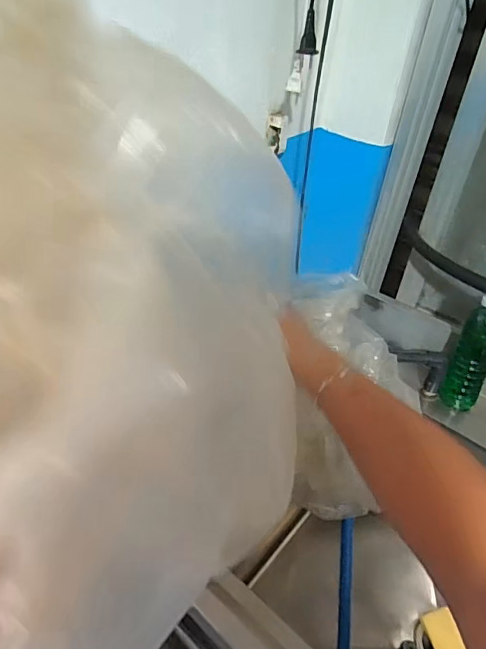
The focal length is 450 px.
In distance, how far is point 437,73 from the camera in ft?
2.448

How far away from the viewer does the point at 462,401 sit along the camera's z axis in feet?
2.627

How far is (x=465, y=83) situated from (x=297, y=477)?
69.9 centimetres

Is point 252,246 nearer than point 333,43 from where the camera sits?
Yes

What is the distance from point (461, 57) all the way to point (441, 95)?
0.061m

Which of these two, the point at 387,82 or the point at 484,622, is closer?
the point at 484,622

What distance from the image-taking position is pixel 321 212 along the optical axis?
93.5 cm

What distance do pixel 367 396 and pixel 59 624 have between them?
0.806ft

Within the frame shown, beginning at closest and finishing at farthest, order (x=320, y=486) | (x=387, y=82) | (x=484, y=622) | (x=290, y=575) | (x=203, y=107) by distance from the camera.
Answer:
(x=203, y=107) → (x=484, y=622) → (x=320, y=486) → (x=387, y=82) → (x=290, y=575)

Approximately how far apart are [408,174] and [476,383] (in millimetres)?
401

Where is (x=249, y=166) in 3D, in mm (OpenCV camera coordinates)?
(3, -87, 249)

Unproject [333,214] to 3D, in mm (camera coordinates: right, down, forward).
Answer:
(185, -224, 919)

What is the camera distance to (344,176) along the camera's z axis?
2.842 ft

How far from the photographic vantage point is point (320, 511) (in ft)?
2.192

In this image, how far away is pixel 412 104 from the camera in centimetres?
76.3

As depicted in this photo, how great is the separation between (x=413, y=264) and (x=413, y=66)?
38.1 cm

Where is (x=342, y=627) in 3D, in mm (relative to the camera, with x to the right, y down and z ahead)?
(160, 489, 727)

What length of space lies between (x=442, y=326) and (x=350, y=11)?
551 millimetres

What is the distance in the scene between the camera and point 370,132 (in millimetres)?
786

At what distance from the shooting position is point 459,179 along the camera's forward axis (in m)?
0.826

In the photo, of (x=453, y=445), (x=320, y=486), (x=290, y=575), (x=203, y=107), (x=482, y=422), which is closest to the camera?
(x=203, y=107)

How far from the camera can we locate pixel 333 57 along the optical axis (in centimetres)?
77.4

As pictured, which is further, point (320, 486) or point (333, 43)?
point (333, 43)
